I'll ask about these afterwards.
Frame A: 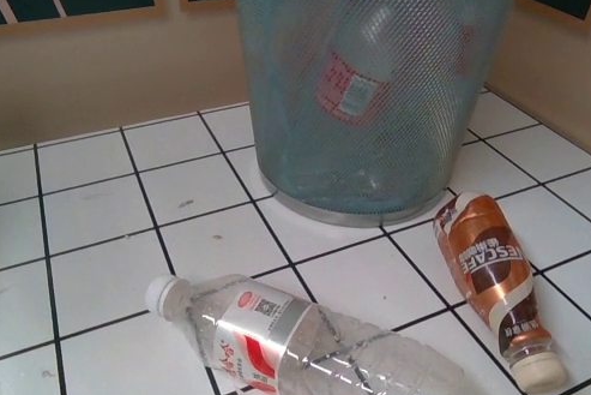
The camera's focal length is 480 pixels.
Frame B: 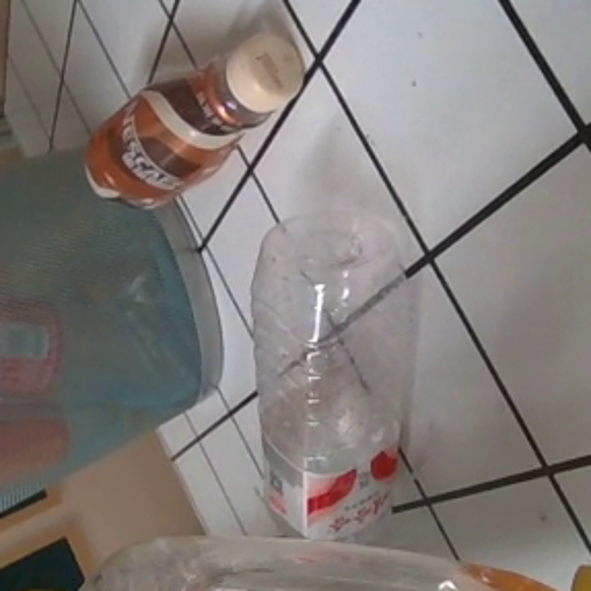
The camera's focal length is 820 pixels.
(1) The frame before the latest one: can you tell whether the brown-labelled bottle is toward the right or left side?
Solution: Right.
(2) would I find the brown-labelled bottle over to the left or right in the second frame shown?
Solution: Left.
